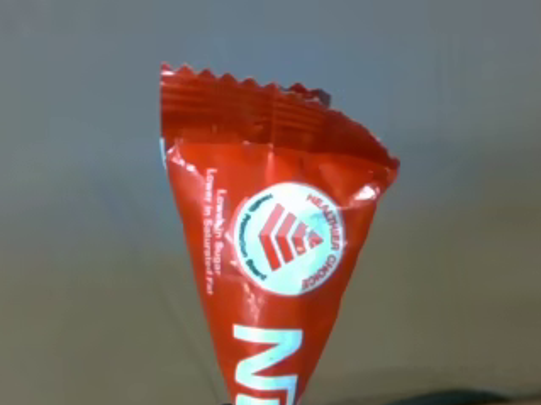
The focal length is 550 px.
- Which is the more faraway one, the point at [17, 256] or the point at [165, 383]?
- the point at [165, 383]
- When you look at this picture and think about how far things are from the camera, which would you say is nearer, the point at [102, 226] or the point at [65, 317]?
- the point at [102, 226]
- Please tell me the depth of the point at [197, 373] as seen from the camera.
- ~232 millimetres
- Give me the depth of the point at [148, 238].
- ~177 millimetres
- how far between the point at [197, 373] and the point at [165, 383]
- ~17 millimetres
